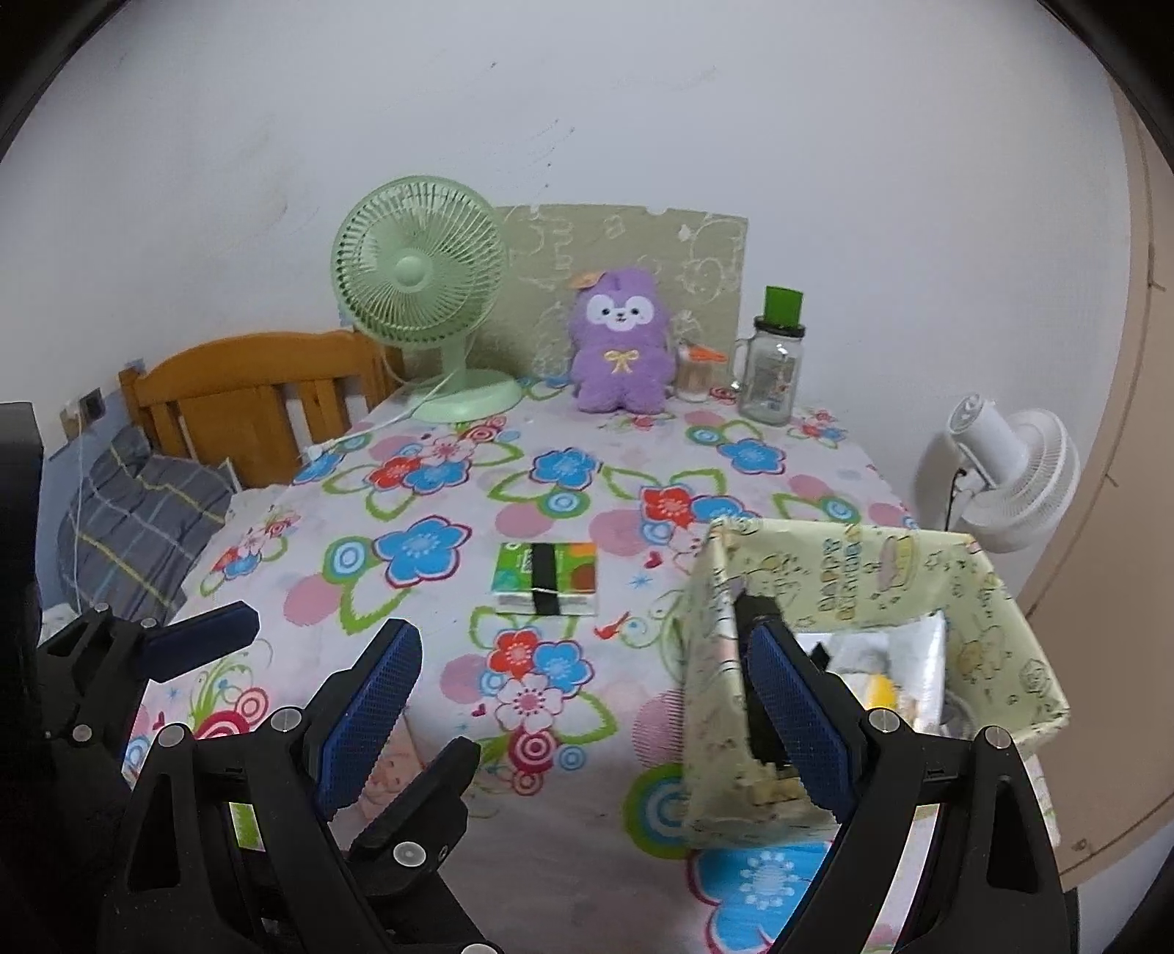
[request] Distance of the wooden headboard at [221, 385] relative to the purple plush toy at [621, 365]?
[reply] I get 846 millimeters.
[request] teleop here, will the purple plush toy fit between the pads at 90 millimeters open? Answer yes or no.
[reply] no
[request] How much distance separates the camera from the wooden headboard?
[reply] The camera is 719 millimeters from the wooden headboard.
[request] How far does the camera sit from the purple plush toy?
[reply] 568 millimeters, roughly.
